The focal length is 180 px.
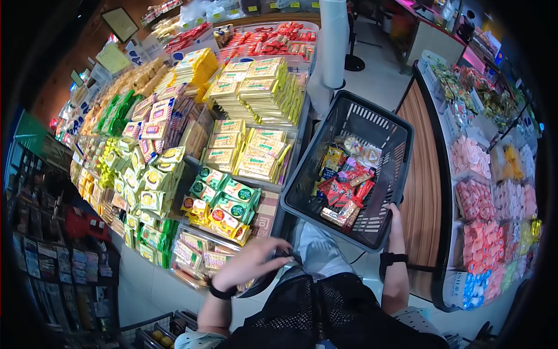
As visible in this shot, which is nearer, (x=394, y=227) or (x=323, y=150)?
(x=394, y=227)

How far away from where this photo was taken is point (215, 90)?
1.781 feet

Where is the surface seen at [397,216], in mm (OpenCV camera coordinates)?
(333, 105, 405)

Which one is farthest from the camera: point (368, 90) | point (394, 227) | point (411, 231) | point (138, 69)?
point (368, 90)

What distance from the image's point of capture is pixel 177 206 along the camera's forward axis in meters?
0.540

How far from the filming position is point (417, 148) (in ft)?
3.006

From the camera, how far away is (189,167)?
1.820 feet

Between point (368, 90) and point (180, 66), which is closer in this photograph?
point (180, 66)

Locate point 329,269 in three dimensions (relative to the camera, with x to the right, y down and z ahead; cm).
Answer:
(16.3, 28.0, 48.1)

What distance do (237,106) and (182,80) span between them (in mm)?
260

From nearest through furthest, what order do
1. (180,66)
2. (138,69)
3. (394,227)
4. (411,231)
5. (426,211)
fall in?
(394,227) < (180,66) < (138,69) < (426,211) < (411,231)

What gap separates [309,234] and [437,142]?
0.864 m

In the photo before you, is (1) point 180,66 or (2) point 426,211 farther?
(2) point 426,211

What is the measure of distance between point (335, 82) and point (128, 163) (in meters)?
0.724

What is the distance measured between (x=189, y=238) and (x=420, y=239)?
1.081 m

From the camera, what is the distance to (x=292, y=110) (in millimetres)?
591

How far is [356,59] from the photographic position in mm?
1824

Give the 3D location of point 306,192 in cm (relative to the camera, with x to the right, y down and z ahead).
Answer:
(12.2, 5.7, 72.9)

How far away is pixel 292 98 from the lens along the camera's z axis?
0.591 meters

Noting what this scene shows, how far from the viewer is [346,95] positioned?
0.557 m

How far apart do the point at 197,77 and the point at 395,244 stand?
2.673 feet

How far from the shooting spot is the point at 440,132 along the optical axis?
2.084ft

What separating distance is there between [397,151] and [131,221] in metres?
1.042
